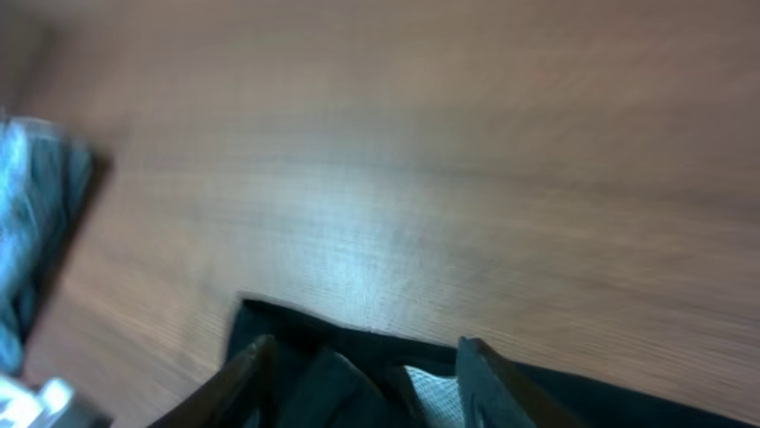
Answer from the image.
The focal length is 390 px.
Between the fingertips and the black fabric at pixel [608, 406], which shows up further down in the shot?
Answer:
The black fabric at pixel [608, 406]
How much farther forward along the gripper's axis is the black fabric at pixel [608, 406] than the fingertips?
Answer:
Approximately 1.3 inches
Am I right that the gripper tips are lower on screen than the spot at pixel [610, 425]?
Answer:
No
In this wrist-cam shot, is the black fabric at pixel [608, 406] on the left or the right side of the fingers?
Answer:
Right
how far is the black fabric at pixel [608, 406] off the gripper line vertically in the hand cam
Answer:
Down by 2.3 inches
